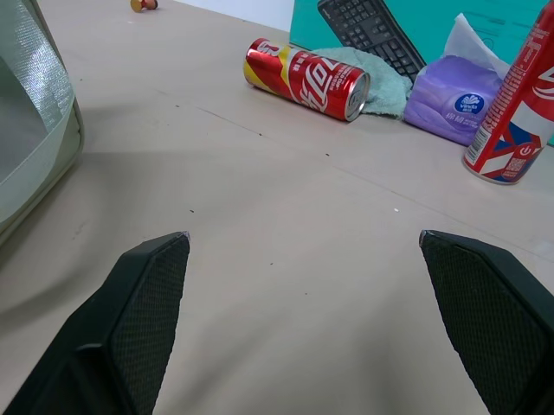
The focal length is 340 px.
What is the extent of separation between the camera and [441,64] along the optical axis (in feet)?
1.169

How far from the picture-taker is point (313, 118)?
1.228 ft

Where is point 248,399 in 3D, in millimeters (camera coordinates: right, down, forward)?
(-10, 83, 148)

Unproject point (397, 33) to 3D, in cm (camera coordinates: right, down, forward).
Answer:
(17.2, -23.8, 46.1)

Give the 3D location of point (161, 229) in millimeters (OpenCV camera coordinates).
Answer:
(-72, 14, 224)

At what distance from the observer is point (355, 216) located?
25.3cm

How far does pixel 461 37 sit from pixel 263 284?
0.323 metres

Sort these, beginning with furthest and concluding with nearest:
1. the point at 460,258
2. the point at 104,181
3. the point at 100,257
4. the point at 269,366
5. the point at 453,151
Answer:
the point at 453,151, the point at 104,181, the point at 100,257, the point at 269,366, the point at 460,258

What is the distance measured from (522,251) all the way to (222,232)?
213 mm

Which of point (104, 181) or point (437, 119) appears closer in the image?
point (104, 181)

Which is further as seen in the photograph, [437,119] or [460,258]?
[437,119]

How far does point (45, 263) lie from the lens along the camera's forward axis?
195 mm

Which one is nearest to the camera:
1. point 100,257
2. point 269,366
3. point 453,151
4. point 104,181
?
point 269,366

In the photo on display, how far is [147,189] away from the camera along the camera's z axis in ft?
0.827

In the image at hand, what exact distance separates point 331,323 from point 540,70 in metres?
0.250

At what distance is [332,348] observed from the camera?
0.554ft

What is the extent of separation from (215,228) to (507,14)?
410 millimetres

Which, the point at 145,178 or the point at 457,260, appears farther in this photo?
the point at 145,178

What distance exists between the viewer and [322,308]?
0.187 metres

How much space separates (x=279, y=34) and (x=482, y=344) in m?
0.669

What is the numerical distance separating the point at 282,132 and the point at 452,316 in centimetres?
27.9

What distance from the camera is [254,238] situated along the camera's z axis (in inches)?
8.86

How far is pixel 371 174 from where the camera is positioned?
0.985 ft
